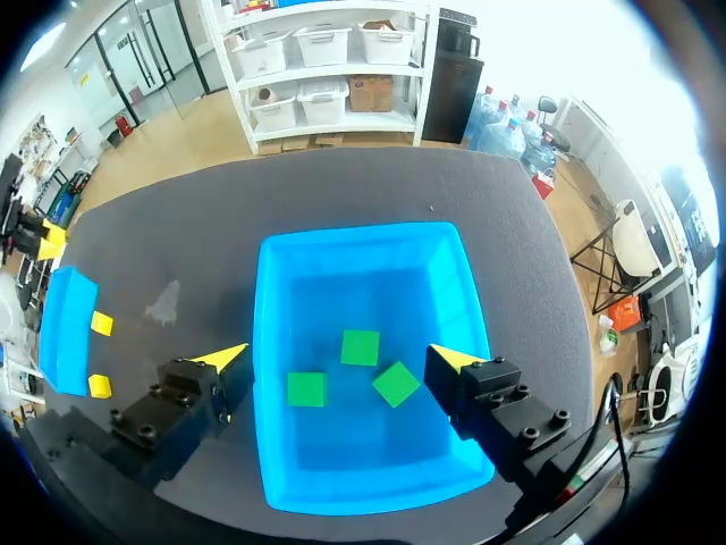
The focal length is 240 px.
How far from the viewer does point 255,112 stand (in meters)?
1.17

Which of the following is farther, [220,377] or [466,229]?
[466,229]

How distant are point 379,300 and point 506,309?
0.493 ft

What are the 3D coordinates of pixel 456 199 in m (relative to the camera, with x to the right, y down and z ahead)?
(0.148, -0.090, 0.297)

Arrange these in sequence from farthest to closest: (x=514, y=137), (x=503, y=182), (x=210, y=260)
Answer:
1. (x=514, y=137)
2. (x=503, y=182)
3. (x=210, y=260)

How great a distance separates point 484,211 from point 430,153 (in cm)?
13.1

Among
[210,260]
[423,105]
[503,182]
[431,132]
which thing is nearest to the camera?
[210,260]

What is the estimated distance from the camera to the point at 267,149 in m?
1.42

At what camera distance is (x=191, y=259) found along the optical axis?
0.28 meters

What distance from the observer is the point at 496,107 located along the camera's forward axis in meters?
1.03

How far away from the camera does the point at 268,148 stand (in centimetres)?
142.3

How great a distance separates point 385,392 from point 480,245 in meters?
0.21

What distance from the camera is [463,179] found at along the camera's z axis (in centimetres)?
31.3

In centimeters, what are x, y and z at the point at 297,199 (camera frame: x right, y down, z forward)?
(-6.8, -8.8, 30.8)

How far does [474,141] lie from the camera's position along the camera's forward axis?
1262mm

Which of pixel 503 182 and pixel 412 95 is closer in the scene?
pixel 503 182

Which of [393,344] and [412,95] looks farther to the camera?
[412,95]

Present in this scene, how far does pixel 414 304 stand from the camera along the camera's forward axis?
233 mm

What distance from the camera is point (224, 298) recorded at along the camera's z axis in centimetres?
25.1

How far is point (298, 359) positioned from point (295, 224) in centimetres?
16.1

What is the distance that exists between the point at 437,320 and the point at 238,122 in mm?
2302

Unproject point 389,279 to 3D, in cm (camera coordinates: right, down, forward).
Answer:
(4.2, 1.5, 24.5)

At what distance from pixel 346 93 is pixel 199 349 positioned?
1.40 meters
